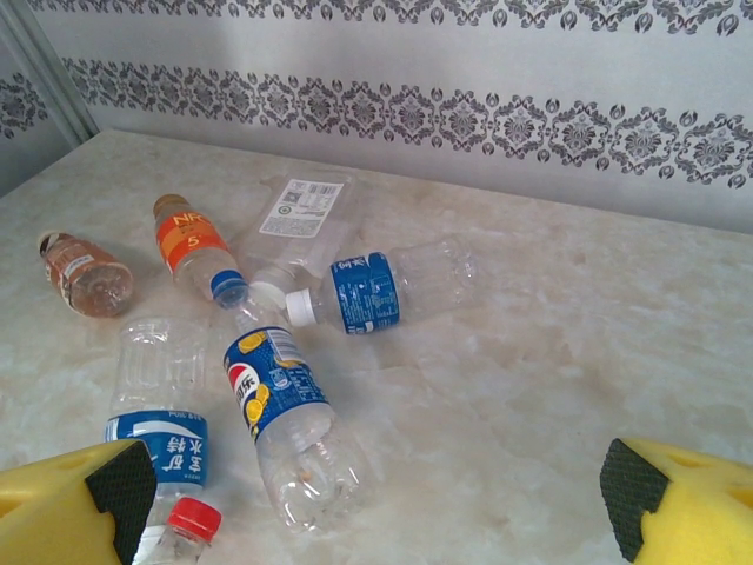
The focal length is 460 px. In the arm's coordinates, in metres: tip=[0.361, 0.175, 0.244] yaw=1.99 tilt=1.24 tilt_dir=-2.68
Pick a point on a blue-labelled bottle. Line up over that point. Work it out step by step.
Blue-labelled bottle: pixel (314, 467)
Where the gripper would land: below the picture
Error right in the picture ≈ -0.058 m
Error up in the picture ≈ 0.081 m
Picture right, in the arm's axes = (cos(yaw), sin(yaw)) = (cos(1.99), sin(1.99)) = (-0.407, 0.913)
Picture up, in the arm's axes = (-sin(yaw), cos(yaw)) = (-0.913, -0.407)
Move = error right · picture right + error up · picture up = -0.058 · (-0.407, 0.913) + 0.081 · (-0.913, -0.407) = (-0.050, -0.086) m
Goal = tip + move = (0.361, 0.175) + (-0.050, -0.086) = (0.311, 0.089) m
Distance to move = √((-0.050)² + (-0.086)²) = 0.099 m
Lined up before moving (within 0.02 m)? 0.099 ≥ 0.02, so no
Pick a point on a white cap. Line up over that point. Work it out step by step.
White cap: pixel (301, 317)
Where the gripper would land: below the picture
Error right in the picture ≈ -0.082 m
Error up in the picture ≈ 0.211 m
Picture right, in the arm's axes = (cos(yaw), sin(yaw)) = (cos(1.99), sin(1.99)) = (-0.407, 0.913)
Picture up, in the arm's axes = (-sin(yaw), cos(yaw)) = (-0.913, -0.407)
Move = error right · picture right + error up · picture up = -0.082 · (-0.407, 0.913) + 0.211 · (-0.913, -0.407) = (-0.159, -0.161) m
Goal = tip + move = (0.361, 0.175) + (-0.159, -0.161) = (0.202, 0.014) m
Distance to move = √((-0.159)² + (-0.161)²) = 0.226 m
Lined up before moving (within 0.02 m)? 0.226 ≥ 0.02, so no
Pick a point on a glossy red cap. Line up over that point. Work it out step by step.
Glossy red cap: pixel (194, 517)
Where the gripper would land: below the picture
Error right in the picture ≈ -0.130 m
Error up in the picture ≈ 0.056 m
Picture right, in the arm's axes = (cos(yaw), sin(yaw)) = (cos(1.99), sin(1.99)) = (-0.407, 0.913)
Picture up, in the arm's axes = (-sin(yaw), cos(yaw)) = (-0.913, -0.407)
Move = error right · picture right + error up · picture up = -0.130 · (-0.407, 0.913) + 0.056 · (-0.913, -0.407) = (0.002, -0.141) m
Goal = tip + move = (0.361, 0.175) + (0.002, -0.141) = (0.363, 0.034) m
Distance to move = √(0.002² + (-0.141)²) = 0.141 m
Lined up before moving (within 0.02 m)? 0.141 ≥ 0.02, so no
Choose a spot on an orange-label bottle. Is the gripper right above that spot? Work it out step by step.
Orange-label bottle: pixel (186, 232)
Where the gripper would land: below the picture
Error right in the picture ≈ -0.196 m
Error up in the picture ≈ 0.301 m
Picture right, in the arm's axes = (cos(yaw), sin(yaw)) = (cos(1.99), sin(1.99)) = (-0.407, 0.913)
Picture up, in the arm's axes = (-sin(yaw), cos(yaw)) = (-0.913, -0.407)
Move = error right · picture right + error up · picture up = -0.196 · (-0.407, 0.913) + 0.301 · (-0.913, -0.407) = (-0.195, -0.301) m
Goal = tip + move = (0.361, 0.175) + (-0.195, -0.301) = (0.166, -0.126) m
Distance to move = √((-0.195)² + (-0.301)²) = 0.359 m
Lined up (within 0.02 m)? 0.359 ≥ 0.02, so no
